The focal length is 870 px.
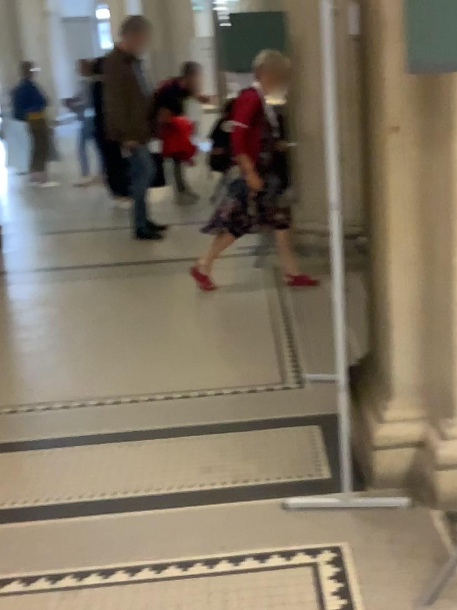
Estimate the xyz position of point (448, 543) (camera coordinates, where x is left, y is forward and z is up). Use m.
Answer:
(-0.68, 2.61, -0.73)

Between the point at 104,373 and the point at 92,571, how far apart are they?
6.12 feet

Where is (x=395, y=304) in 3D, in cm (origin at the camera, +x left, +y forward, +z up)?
(-57, 295, 0)

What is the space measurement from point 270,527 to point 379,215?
1.10 metres

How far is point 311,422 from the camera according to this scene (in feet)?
12.0

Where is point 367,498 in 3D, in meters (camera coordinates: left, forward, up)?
(-0.49, 3.00, -0.68)

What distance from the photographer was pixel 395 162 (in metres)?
2.83

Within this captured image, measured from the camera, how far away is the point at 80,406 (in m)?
4.09

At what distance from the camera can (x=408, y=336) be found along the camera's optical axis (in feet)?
9.77

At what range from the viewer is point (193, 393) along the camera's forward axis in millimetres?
4107

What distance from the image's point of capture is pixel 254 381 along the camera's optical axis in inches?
164

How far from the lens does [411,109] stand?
2797 millimetres

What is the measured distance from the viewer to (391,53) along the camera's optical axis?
109 inches

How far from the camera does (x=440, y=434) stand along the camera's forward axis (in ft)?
9.54
